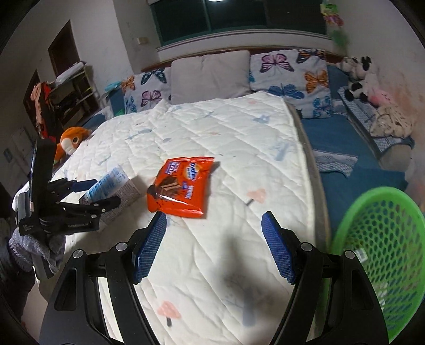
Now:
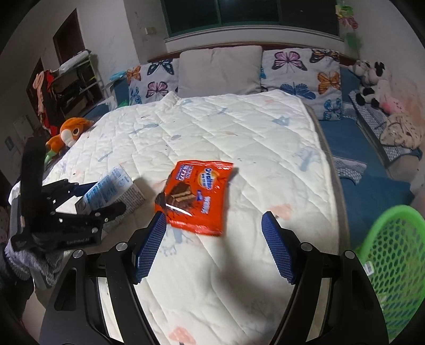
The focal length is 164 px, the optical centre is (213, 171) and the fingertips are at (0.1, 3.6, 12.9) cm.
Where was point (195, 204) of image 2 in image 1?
[181, 192]
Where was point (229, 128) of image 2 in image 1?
[214, 128]
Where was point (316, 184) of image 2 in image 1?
[292, 171]
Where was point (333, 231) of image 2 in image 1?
[308, 212]
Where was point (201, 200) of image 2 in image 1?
[186, 189]
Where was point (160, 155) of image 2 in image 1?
[153, 156]
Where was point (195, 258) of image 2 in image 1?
[180, 238]
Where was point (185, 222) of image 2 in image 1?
[172, 208]
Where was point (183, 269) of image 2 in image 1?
[170, 248]
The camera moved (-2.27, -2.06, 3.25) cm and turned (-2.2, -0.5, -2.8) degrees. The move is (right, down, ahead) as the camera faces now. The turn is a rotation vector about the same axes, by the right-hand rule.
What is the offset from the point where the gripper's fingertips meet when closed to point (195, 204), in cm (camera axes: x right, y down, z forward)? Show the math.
Match in image 1: (181, 192)
Lens distortion: small
With the camera's turn undone = (181, 192) rotated by (2.2, 0.5, 2.8) degrees = (182, 184)
Parallax in y = 184 - 204 = -20 px
Pixels from centre = 184 - 171 = 13 px
Depth = (focal length × move down - pixels from centre × move ahead) / parallax = (164 × (-2.06) - 13 × 3.25) / (-20) = (-337.84 - 42.25) / (-20) = -380.09 / (-20) = 19.0 cm
Right of the camera = (x - centre x) × depth / focal length = (195 - 213) × 19.0 / 164 = -2.1 cm
Down from the camera = (y - centre y) × depth / focal length = (204 - 171) × 19.0 / 164 = 3.8 cm
Offset = (right, down, depth) - fingertips = (-2.1, 3.8, 19.0) - (0.1, 3.6, 12.9) = (-2.2, 0.2, 6.1) cm
Between the fingers? no
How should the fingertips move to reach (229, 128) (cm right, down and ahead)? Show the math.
Match in image 1: (214, 128)
Lens distortion: too large to triangulate
Estimated depth ≈ 32.3 cm
Right of the camera ≈ 3.2 cm
Down from the camera ≈ -8.8 cm
Offset = (right, down, depth) - fingertips = (3.2, -8.8, 32.3) - (0.1, 3.6, 12.9) = (3.1, -12.4, 19.4) cm
Between the fingers? no
